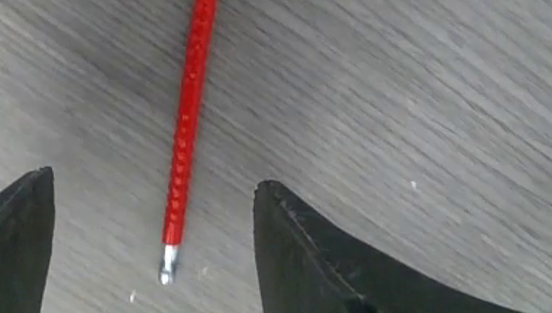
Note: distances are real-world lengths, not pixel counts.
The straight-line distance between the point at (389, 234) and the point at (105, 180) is 8.0cm.
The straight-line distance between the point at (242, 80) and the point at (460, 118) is 5.6cm.
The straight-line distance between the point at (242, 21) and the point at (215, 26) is 0.7cm.
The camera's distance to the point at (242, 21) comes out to 15.4cm.
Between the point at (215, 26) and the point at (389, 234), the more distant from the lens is the point at (389, 234).
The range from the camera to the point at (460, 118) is 17.0cm.
